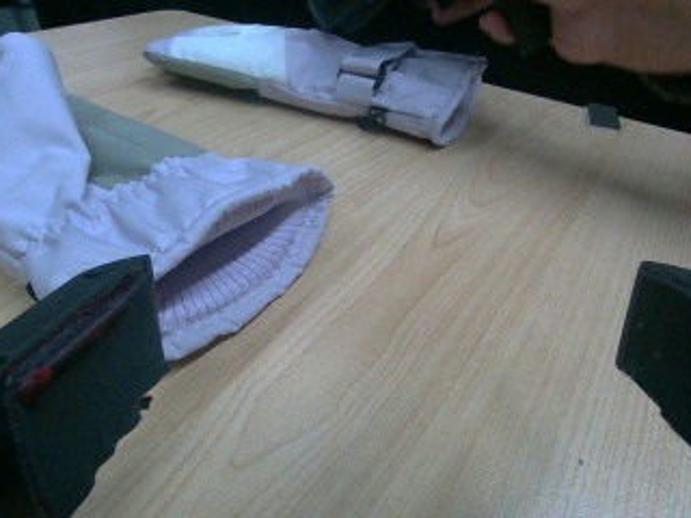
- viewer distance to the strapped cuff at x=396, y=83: 29.7 cm
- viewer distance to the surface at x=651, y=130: 33.7 cm
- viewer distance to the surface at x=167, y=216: 16.2 cm
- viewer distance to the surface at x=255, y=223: 19.2 cm
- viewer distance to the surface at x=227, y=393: 14.9 cm
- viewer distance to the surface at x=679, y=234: 23.4 cm
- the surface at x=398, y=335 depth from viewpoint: 17.2 cm
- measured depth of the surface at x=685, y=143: 32.1 cm
